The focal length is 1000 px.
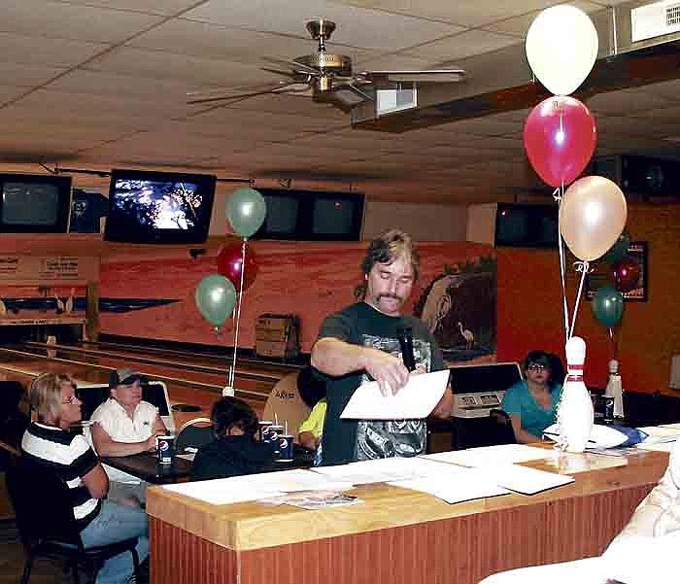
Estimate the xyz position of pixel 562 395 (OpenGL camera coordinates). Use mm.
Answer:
(565, -261, -2525)

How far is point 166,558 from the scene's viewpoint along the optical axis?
213 centimetres

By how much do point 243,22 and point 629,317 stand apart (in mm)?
6039

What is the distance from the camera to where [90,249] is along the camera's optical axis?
46.6 feet

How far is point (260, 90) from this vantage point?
10.9ft

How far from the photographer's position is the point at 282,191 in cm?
702

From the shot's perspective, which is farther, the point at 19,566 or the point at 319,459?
the point at 19,566

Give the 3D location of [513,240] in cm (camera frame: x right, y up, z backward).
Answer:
(148, 44, -850)

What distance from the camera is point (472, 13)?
2955 mm

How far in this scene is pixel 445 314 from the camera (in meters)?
11.6

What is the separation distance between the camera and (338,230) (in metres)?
7.46

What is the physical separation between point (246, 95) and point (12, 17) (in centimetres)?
82

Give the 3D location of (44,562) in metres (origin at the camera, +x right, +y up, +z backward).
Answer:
(-1.49, -1.36, -5.02)

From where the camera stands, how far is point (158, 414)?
555 centimetres

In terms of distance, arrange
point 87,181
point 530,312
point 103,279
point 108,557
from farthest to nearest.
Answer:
1. point 103,279
2. point 530,312
3. point 87,181
4. point 108,557

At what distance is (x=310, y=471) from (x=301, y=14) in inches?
54.6

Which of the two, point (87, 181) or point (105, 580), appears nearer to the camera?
point (105, 580)

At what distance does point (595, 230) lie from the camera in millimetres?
2764

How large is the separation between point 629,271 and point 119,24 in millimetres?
5232

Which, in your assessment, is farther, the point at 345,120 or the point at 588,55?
the point at 345,120

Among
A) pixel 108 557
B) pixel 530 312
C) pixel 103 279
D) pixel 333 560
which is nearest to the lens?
pixel 333 560

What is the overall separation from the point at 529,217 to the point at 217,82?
511 centimetres

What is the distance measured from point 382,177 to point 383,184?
1.49ft
